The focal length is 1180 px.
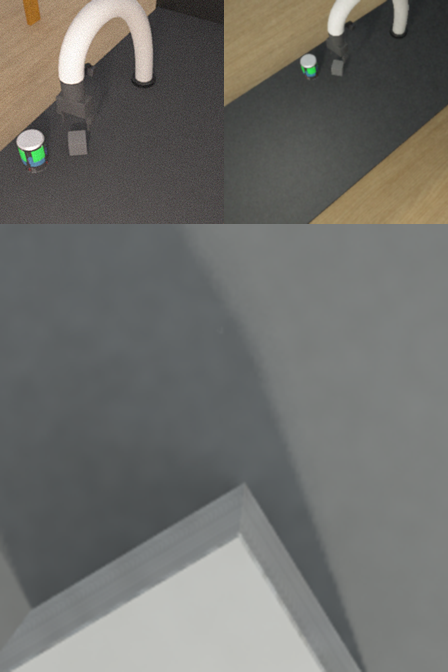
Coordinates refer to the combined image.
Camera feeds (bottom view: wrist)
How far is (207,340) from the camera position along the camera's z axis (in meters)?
0.24

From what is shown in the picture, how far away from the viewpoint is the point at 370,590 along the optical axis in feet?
0.80

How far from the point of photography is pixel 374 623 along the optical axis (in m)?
0.24

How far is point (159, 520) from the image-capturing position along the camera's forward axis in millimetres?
243
